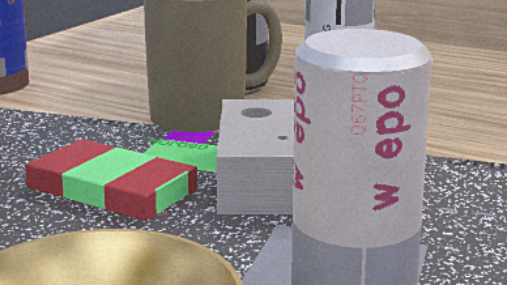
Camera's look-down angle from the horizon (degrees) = 21°
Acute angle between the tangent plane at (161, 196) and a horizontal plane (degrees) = 89°
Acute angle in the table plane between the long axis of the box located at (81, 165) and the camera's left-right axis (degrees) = 31°
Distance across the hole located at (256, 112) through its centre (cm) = 2.0 cm
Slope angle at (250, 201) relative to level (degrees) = 90°
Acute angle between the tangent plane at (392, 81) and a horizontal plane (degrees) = 90°
